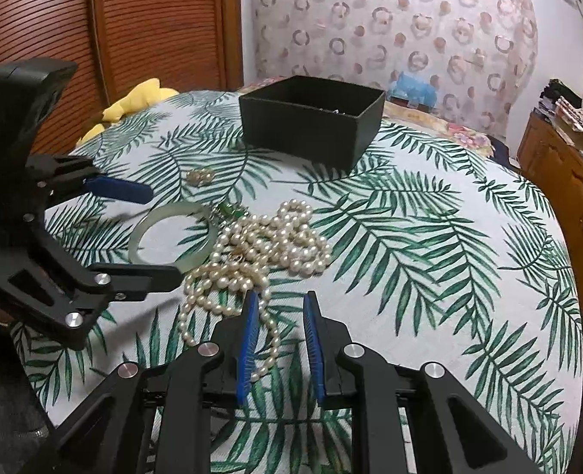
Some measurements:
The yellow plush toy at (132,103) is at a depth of 0.60 m.
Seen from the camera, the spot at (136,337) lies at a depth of 0.13 m.
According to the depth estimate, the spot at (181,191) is 0.23 m from the camera.
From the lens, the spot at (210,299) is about 0.15 m away.
